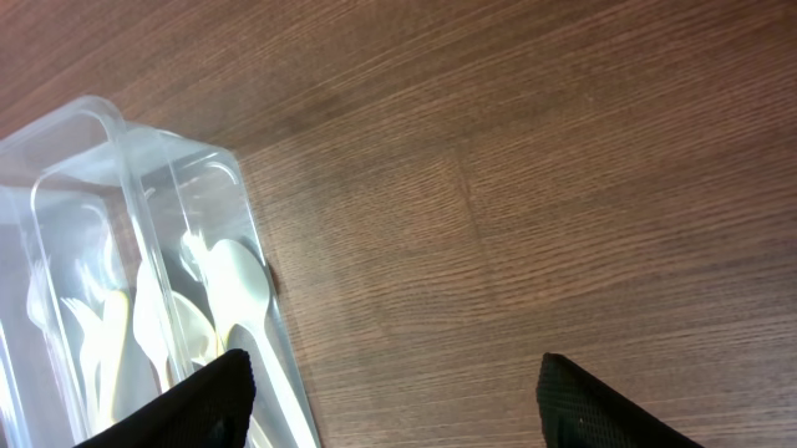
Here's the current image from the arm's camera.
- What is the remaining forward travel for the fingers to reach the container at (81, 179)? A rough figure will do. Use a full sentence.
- Ignoring sideways offset, the container at (81, 179) is ahead of the fingertips along the approach axis by 19 centimetres.
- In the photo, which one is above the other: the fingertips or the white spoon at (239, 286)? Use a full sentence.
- In the photo, the white spoon at (239, 286) is above the fingertips.
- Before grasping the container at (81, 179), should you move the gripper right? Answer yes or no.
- No
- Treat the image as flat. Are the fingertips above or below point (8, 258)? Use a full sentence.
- The fingertips appear below point (8, 258) in the image.
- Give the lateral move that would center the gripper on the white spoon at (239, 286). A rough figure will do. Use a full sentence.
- To line the gripper up with the white spoon at (239, 286), it needs to move 11 centimetres to the left.
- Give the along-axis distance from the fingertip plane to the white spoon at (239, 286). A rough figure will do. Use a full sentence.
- The gripper's remaining advance to be level with the white spoon at (239, 286) is 16 centimetres.
